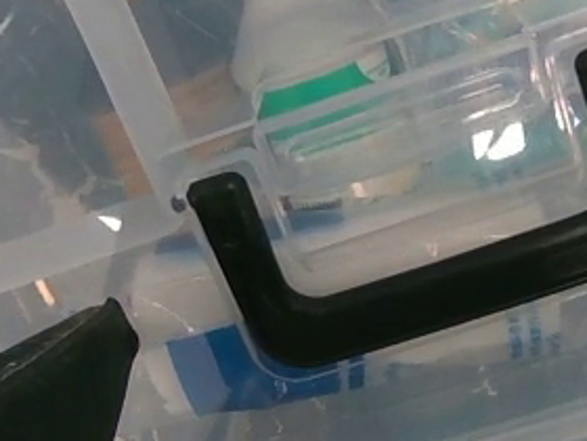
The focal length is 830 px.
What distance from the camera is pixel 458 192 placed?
13.9cm

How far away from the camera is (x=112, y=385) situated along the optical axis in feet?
0.468

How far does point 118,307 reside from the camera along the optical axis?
147 mm

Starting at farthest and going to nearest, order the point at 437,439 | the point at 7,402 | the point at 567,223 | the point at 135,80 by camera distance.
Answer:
the point at 135,80, the point at 437,439, the point at 567,223, the point at 7,402

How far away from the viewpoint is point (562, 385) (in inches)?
6.01

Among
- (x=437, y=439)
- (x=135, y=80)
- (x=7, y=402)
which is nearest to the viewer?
(x=7, y=402)

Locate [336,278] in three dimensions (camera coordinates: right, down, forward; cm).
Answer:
(0.8, 1.0, 14.7)

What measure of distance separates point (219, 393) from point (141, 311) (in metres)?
0.022

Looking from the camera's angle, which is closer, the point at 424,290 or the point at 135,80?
the point at 424,290

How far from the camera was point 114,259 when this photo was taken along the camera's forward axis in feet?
0.509

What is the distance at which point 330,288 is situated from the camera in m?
0.148

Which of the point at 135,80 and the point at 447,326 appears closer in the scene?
the point at 447,326

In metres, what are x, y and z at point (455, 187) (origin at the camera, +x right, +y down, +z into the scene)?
(0.028, -0.006, 0.139)

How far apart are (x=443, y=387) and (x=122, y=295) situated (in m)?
0.063

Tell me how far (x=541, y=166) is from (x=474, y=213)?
14 mm

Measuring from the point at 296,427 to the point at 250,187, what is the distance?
0.165ft

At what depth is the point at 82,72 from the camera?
266 mm

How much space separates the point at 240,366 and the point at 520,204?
60 mm

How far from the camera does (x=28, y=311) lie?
0.160m

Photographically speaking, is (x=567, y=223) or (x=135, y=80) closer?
(x=567, y=223)

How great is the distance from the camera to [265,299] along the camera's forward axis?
0.479ft

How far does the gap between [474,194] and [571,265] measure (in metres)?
0.021

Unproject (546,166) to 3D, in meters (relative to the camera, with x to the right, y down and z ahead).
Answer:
(0.043, -0.009, 0.136)
